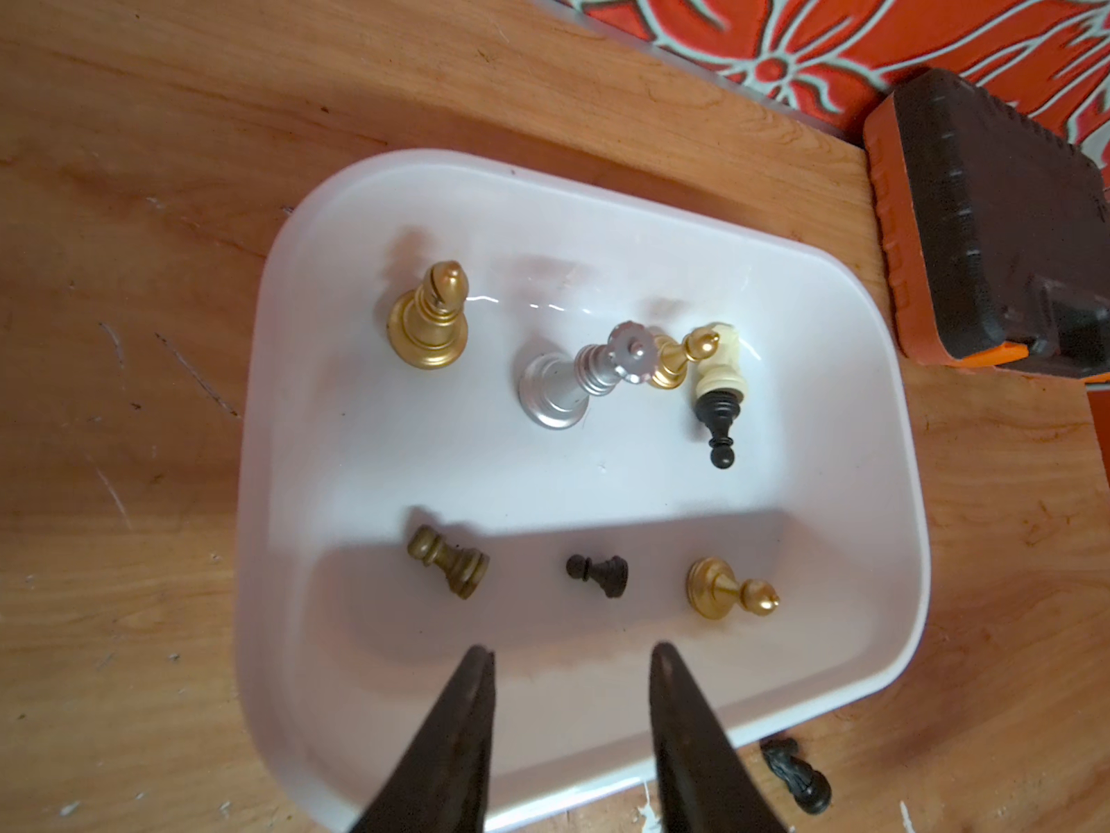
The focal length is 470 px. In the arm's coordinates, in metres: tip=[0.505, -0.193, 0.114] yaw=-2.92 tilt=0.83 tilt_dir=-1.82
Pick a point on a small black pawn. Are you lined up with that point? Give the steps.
Small black pawn: pixel (597, 574)
Spot straight below the gripper: (462, 607)
Error right in the picture ≈ 0.052 m
Error up in the picture ≈ 0.009 m
Picture right, in the arm's axes = (cos(yaw), sin(yaw)) = (cos(-2.92), sin(-2.92)) = (-0.976, -0.220)
Picture up, in the arm's axes = (-sin(yaw), cos(yaw)) = (0.220, -0.976)
Move = error right × picture right + error up × picture up = 0.052 × (-0.976, -0.220) + 0.009 × (0.220, -0.976) = (-0.049, -0.020) m
Goal = tip + move = (0.505, -0.193) + (-0.049, -0.020) = (0.456, -0.213) m
Length of the move = √((-0.049)² + (-0.020)²) = 0.053 m
Lined up (within 0.02 m)? 0.053 ≥ 0.02, so no
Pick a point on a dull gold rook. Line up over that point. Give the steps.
Dull gold rook: pixel (451, 564)
Spot straight below the gripper: (462, 607)
Error right in the picture ≈ -0.006 m
Error up in the picture ≈ 0.014 m
Picture right, in the arm's axes = (cos(yaw), sin(yaw)) = (cos(-2.92), sin(-2.92)) = (-0.976, -0.220)
Picture up, in the arm's axes = (-sin(yaw), cos(yaw)) = (0.220, -0.976)
Move = error right × picture right + error up × picture up = -0.006 × (-0.976, -0.220) + 0.014 × (0.220, -0.976) = (0.009, -0.012) m
Goal = tip + move = (0.505, -0.193) + (0.009, -0.012) = (0.514, -0.205) m
Length of the move = √(0.009² + (-0.012)²) = 0.015 m
Lined up already (within 0.02 m)? 0.015 < 0.02, so yes
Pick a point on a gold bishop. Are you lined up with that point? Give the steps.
Gold bishop: pixel (427, 317)
Spot straight below the gripper: (462, 607)
Error right in the picture ≈ -0.024 m
Error up in the picture ≈ 0.087 m
Picture right, in the arm's axes = (cos(yaw), sin(yaw)) = (cos(-2.92), sin(-2.92)) = (-0.976, -0.220)
Picture up, in the arm's axes = (-sin(yaw), cos(yaw)) = (0.220, -0.976)
Move = error right × picture right + error up × picture up = -0.024 × (-0.976, -0.220) + 0.087 × (0.220, -0.976) = (0.043, -0.080) m
Goal = tip + move = (0.505, -0.193) + (0.043, -0.080) = (0.548, -0.273) m
Length of the move = √(0.043² + (-0.080)²) = 0.091 m
Lined up (within 0.02 m)? 0.091 ≥ 0.02, so no
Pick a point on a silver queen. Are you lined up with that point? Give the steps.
Silver queen: pixel (583, 376)
Spot straight below the gripper: (462, 607)
Error right in the picture ≈ 0.027 m
Error up in the picture ≈ 0.073 m
Picture right, in the arm's axes = (cos(yaw), sin(yaw)) = (cos(-2.92), sin(-2.92)) = (-0.976, -0.220)
Picture up, in the arm's axes = (-sin(yaw), cos(yaw)) = (0.220, -0.976)
Move = error right × picture right + error up × picture up = 0.027 × (-0.976, -0.220) + 0.073 × (0.220, -0.976) = (-0.010, -0.077) m
Goal = tip + move = (0.505, -0.193) + (-0.010, -0.077) = (0.495, -0.270) m
Length of the move = √((-0.010)² + (-0.077)²) = 0.078 m
Lined up (within 0.02 m)? 0.078 ≥ 0.02, so no
